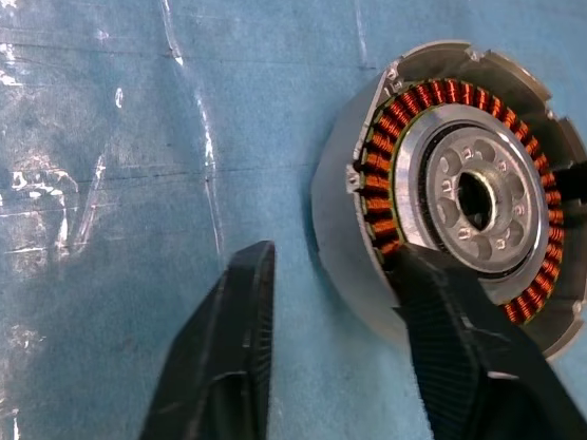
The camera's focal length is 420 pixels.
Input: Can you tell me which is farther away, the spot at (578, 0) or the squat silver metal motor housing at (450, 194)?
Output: the spot at (578, 0)
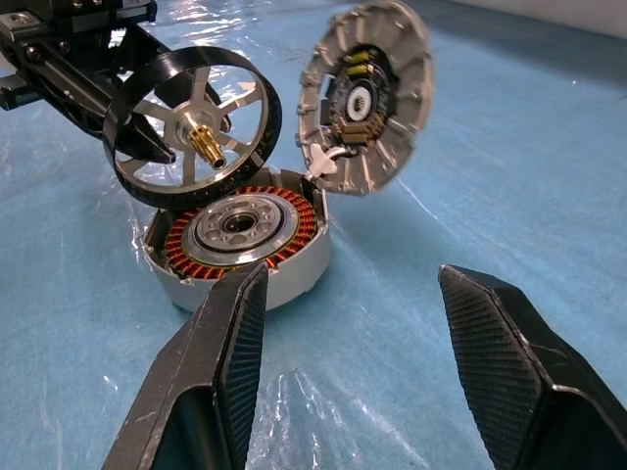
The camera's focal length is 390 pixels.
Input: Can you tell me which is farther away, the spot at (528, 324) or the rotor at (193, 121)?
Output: the rotor at (193, 121)
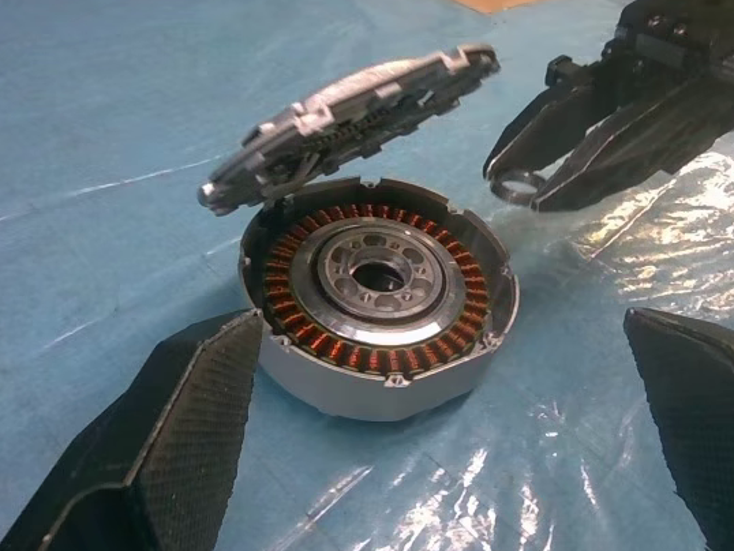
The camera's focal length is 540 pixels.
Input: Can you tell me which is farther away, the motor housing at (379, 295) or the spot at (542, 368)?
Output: the spot at (542, 368)
